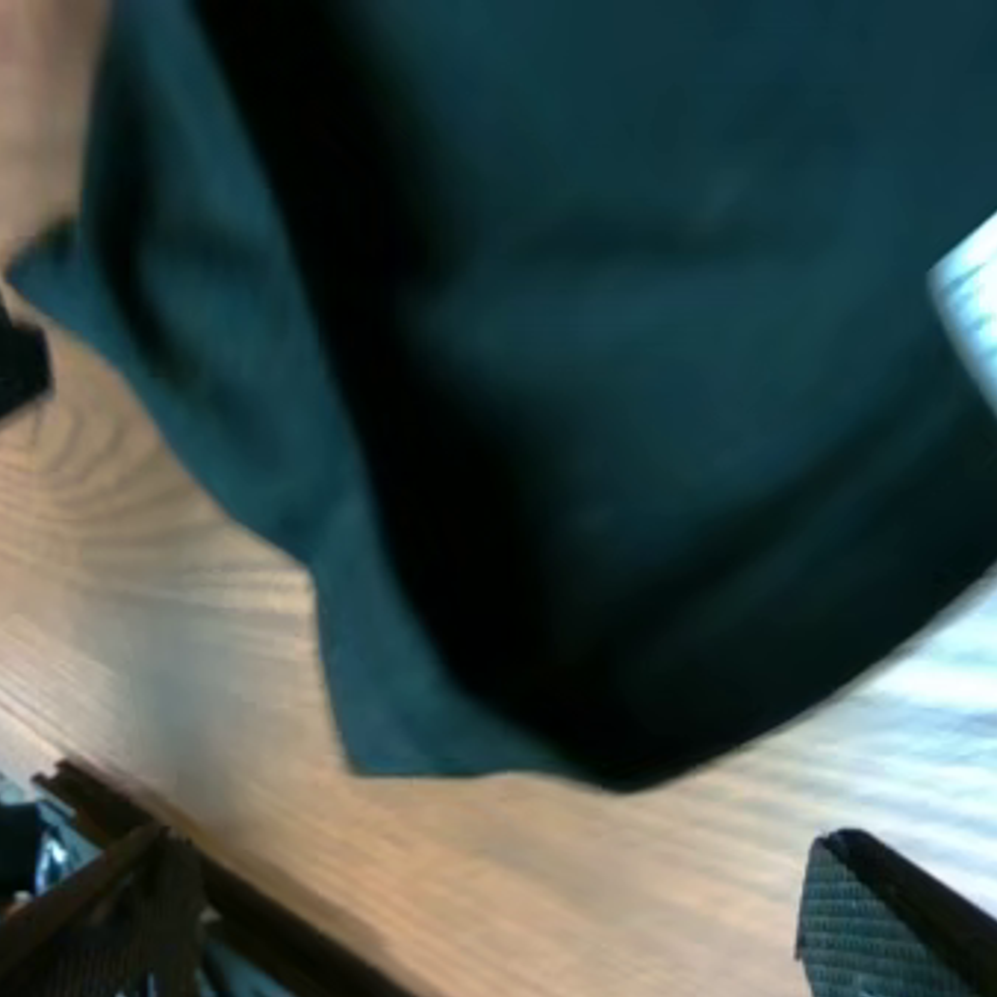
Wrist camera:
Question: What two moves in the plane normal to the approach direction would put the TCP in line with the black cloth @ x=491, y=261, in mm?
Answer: About 2 mm left and 39 mm up.

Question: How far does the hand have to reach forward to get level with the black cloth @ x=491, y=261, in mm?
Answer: 130 mm along the approach axis.

